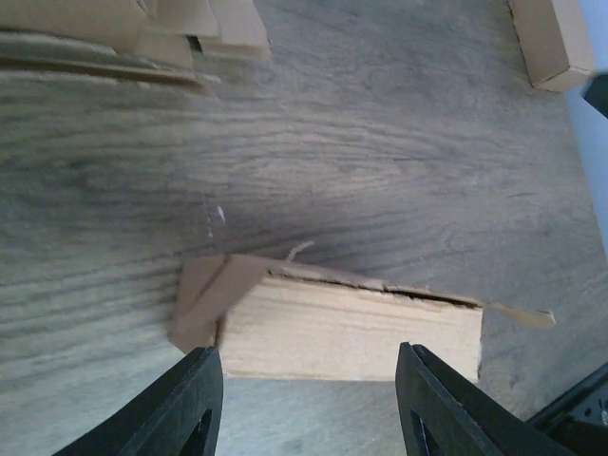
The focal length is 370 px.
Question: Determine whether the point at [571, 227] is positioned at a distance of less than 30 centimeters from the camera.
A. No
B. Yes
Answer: A

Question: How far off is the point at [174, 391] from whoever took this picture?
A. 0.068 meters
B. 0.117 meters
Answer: A

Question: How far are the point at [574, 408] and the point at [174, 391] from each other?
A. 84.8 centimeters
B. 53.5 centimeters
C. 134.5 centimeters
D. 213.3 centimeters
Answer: B

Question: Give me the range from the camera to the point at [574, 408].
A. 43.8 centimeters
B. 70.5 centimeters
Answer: A

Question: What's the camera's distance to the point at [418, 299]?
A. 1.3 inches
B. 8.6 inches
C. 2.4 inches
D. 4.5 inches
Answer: B

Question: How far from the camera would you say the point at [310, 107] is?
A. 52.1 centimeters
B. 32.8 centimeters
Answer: B

